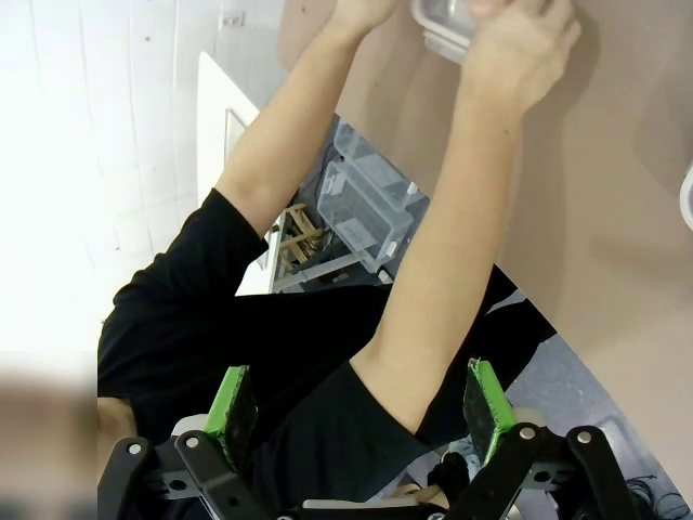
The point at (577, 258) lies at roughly 41.0 centimetres from the camera.
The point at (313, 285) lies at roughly 228.0 centimetres from the camera.
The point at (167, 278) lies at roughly 45.0 centimetres from the camera.
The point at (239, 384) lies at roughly 12.3 centimetres from the camera.
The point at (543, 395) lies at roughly 158.6 centimetres from the camera.
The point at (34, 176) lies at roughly 142.5 centimetres from the camera.
